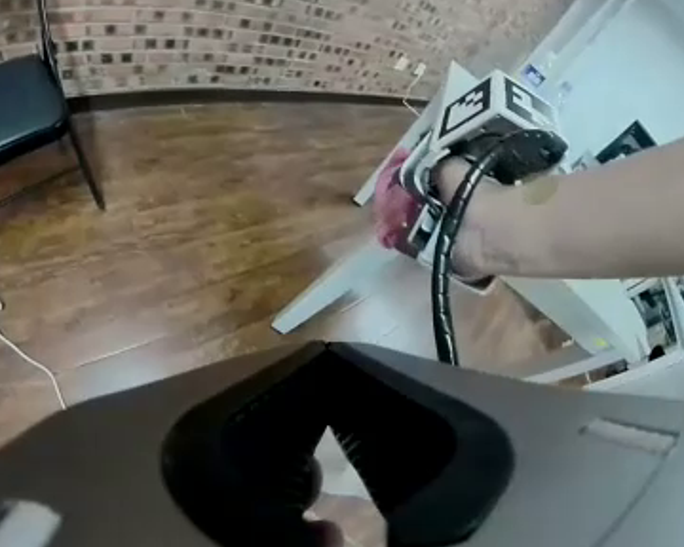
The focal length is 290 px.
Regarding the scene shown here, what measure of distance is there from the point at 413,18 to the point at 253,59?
1.035 m

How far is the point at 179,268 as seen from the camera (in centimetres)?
85.2

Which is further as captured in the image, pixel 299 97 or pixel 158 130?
pixel 299 97

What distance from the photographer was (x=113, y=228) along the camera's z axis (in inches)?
30.50

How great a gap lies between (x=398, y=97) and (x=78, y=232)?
7.404 feet

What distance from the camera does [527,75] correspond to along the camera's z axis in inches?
23.49

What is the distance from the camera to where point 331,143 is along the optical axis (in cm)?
147.5

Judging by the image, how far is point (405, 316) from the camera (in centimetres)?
122.5

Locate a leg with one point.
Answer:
(346, 278)

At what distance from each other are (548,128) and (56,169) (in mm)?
1299

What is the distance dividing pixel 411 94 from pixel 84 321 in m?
2.521

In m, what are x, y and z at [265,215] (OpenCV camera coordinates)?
(-0.302, -0.222, 1.091)

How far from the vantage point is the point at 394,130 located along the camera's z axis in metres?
1.893

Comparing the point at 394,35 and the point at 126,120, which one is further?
the point at 394,35

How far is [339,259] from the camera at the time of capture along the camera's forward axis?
1183 mm

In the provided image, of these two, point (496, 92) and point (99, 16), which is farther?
point (99, 16)

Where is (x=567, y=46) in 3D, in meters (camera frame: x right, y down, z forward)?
(2.598, -2.312, 2.110)

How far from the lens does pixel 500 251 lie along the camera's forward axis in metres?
0.186
